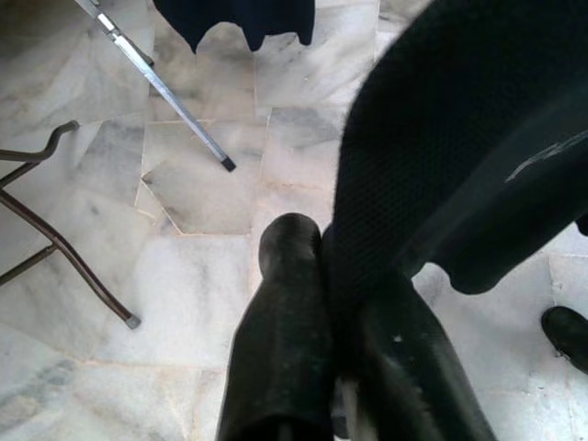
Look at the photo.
Q1. Work out how far the spot at (98, 106) is from the camera's viewpoint.
[1] 63.3 cm [2] 104.4 cm [3] 38.4 cm
A1. 2

Q2. Estimate the distance from the camera to the spot at (79, 419).
[1] 75.9 cm [2] 43.7 cm
A2. 1

Q3. distance camera the spot at (144, 184)
[1] 91.3 cm [2] 57.7 cm
A3. 1

Q4. How far away does the spot at (141, 325) sit from the point where this was shot?
[1] 142.1 cm [2] 79.4 cm
A4. 2

Q5. depth of the spot at (122, 107)
[1] 56.8 cm [2] 183.3 cm [3] 102.0 cm
A5. 3

